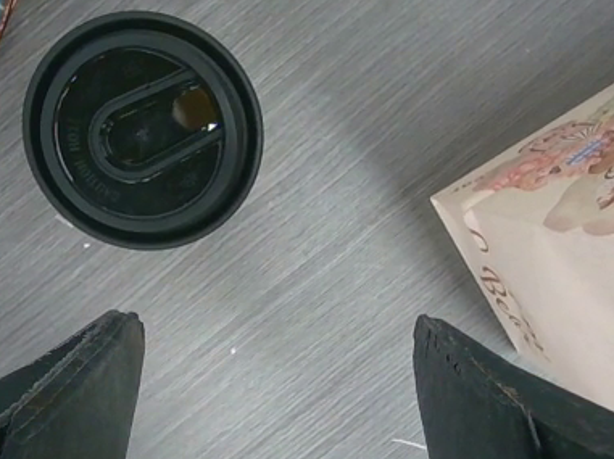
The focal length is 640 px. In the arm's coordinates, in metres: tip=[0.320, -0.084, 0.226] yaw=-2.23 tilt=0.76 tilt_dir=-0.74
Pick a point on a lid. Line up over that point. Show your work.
Lid: at (144, 131)
Going straight down, the gripper lands at: (249, 234)
Gap right in the picture ≈ -0.042 m
Gap up in the picture ≈ 0.050 m
Picture right, in the arm's axes = (cos(yaw), sin(yaw)) = (cos(-2.23), sin(-2.23)) = (-0.612, -0.790)
Picture up, in the arm's axes = (-sin(yaw), cos(yaw)) = (0.790, -0.612)
Move = gap right × picture right + gap up × picture up = -0.042 × (-0.612, -0.790) + 0.050 × (0.790, -0.612) = (0.065, 0.003) m
New position = tip + move = (0.320, -0.084) + (0.065, 0.003) = (0.385, -0.081) m
Distance to move = √(0.065² + 0.003²) = 0.065 m
Lined up before the move (within 0.02 m)? 0.065 ≥ 0.02, so no
